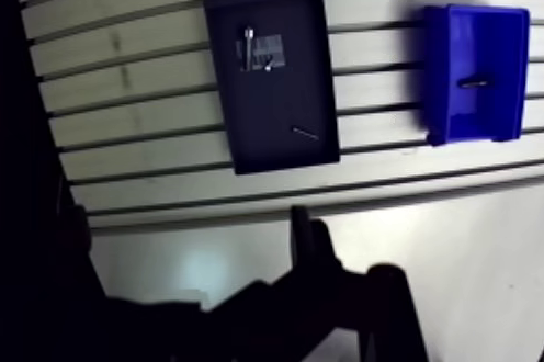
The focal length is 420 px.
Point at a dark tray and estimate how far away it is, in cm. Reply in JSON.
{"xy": [278, 102], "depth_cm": 48.3}
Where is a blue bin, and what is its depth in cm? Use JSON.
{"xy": [477, 35], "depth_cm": 44.5}
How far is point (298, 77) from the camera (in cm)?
47.1
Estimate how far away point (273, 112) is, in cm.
48.9
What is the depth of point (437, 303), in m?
0.598
